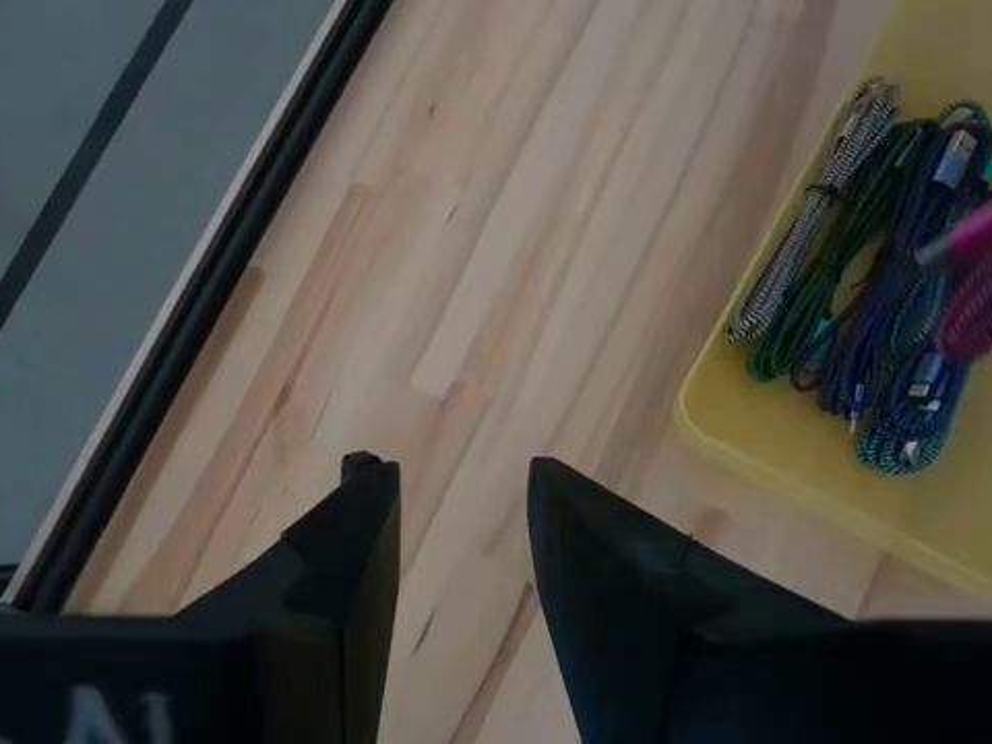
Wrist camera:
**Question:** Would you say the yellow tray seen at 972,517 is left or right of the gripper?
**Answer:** right

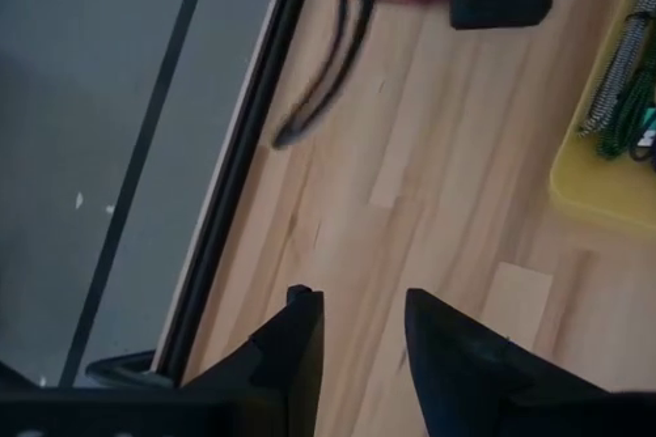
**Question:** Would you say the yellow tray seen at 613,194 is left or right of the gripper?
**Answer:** right

